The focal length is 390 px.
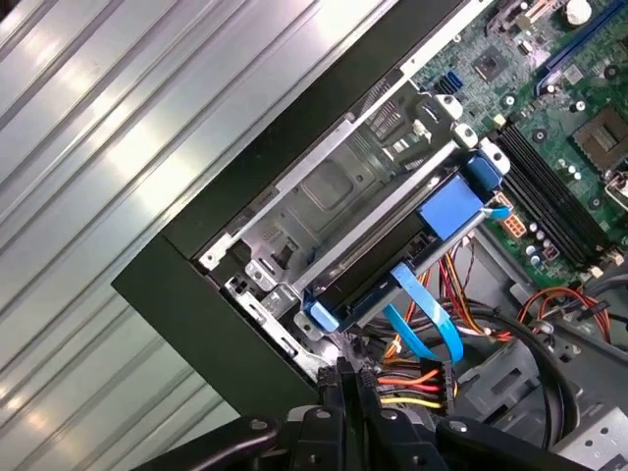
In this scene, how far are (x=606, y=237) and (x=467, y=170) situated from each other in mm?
222

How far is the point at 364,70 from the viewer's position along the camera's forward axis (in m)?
0.167

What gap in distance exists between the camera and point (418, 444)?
97 mm

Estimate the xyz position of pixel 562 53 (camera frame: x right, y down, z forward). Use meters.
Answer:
(0.203, -0.153, 0.314)

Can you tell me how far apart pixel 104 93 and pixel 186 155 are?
0.089 metres

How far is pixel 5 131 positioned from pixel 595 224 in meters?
0.514

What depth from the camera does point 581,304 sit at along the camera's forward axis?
1.040 ft

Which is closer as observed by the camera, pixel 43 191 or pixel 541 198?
pixel 541 198

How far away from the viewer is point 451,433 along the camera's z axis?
10.7 cm

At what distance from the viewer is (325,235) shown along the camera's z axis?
1.142 ft

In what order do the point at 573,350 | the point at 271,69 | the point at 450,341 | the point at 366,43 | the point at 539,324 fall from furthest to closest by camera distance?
1. the point at 271,69
2. the point at 539,324
3. the point at 573,350
4. the point at 450,341
5. the point at 366,43

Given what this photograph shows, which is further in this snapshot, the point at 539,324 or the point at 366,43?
the point at 539,324

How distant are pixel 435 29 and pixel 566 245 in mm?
246

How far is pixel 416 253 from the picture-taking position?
197 millimetres

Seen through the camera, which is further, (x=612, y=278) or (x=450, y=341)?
(x=612, y=278)

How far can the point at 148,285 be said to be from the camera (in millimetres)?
180

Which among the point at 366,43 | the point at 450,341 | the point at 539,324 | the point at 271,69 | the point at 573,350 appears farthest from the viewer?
the point at 271,69

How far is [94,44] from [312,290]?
30.0cm

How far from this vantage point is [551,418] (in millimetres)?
236

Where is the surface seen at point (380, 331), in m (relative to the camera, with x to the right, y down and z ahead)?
(0.049, 0.067, 0.288)

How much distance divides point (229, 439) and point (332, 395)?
46mm

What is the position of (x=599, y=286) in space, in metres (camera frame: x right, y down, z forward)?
(0.244, 0.039, 0.328)

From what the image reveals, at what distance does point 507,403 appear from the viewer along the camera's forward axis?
35.2 cm
